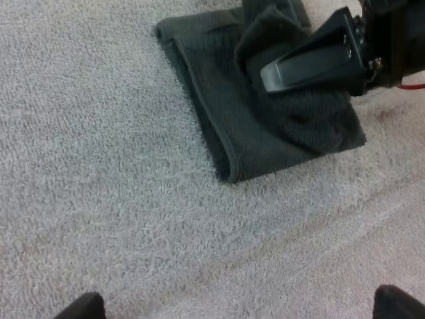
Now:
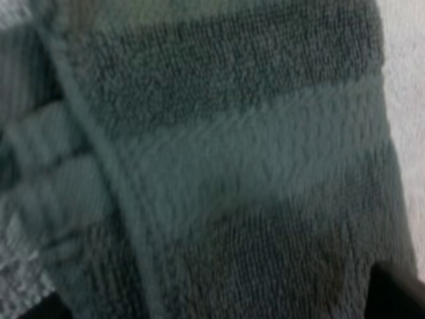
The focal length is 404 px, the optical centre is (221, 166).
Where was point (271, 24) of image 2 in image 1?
out of view
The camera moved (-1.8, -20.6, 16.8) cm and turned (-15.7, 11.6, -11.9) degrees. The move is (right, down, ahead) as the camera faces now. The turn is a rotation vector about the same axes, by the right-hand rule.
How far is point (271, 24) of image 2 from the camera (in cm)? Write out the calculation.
Same point in image 1: out of view, so can't triangulate
Depth by eye ≈ 12.6 cm
